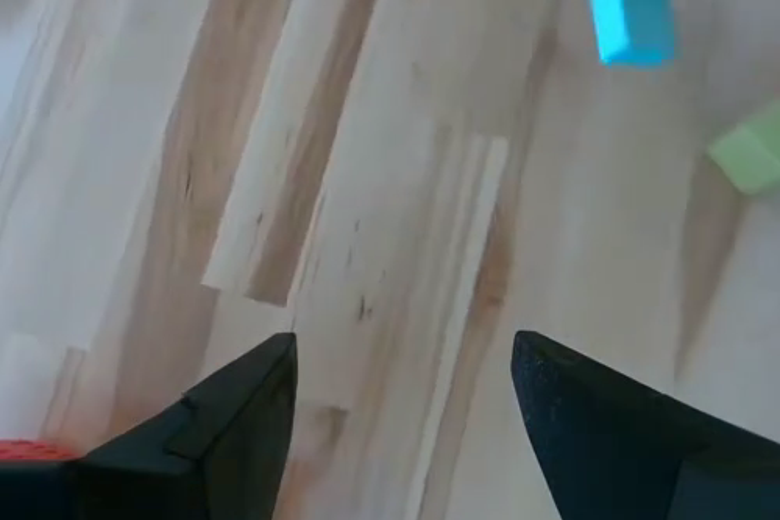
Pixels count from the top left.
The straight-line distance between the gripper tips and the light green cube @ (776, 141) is 23.0 cm.
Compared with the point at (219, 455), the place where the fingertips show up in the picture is higher.
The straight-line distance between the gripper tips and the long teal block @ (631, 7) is 18.8 cm.
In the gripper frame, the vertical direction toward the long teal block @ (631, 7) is up.
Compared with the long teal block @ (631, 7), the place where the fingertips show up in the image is lower.
